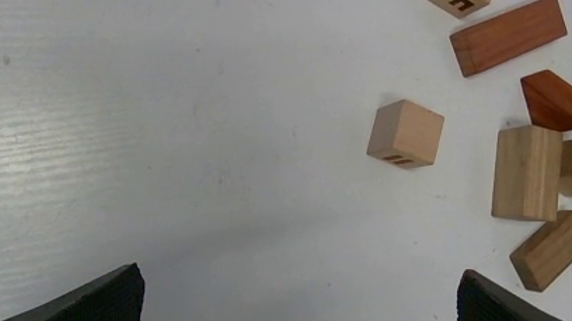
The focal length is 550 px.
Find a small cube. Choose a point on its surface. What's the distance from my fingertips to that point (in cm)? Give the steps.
Where the fingertips would meet: at (295, 279), depth ~ 14.9 cm
Small cube: at (405, 136), depth ~ 30.8 cm
Forward = object depth - fingertip depth = 30.8 - 14.9 = 15.9 cm
Right of the fingertips ~ 5.5 cm
Down from the fingertips ~ -6.1 cm
Distance = sqrt(forward**2 + right**2 + down**2) = sqrt(15.9**2 + 5.5**2 + (-6.1)**2) = 17.9 cm
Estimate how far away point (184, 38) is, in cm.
28.7
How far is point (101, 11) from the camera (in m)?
0.27
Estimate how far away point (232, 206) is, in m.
0.30
